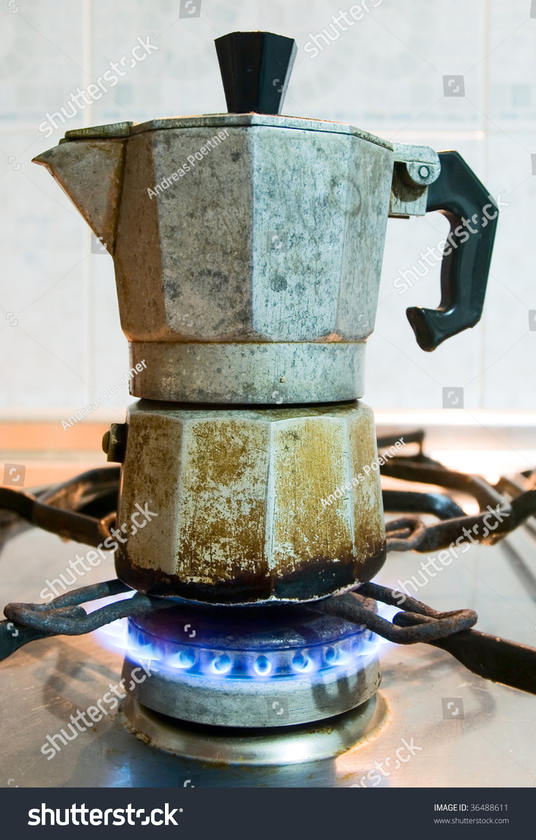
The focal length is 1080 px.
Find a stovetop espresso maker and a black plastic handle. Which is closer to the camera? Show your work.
Stovetop espresso maker: at (258, 326), depth ≈ 24.1 cm
Black plastic handle: at (458, 252), depth ≈ 28.6 cm
Compare the depths: 24.1 < 28.6
Closer: stovetop espresso maker
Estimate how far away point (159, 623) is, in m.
0.255
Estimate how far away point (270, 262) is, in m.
0.240
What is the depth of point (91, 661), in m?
0.284
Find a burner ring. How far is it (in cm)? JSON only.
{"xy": [256, 738], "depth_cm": 24.4}
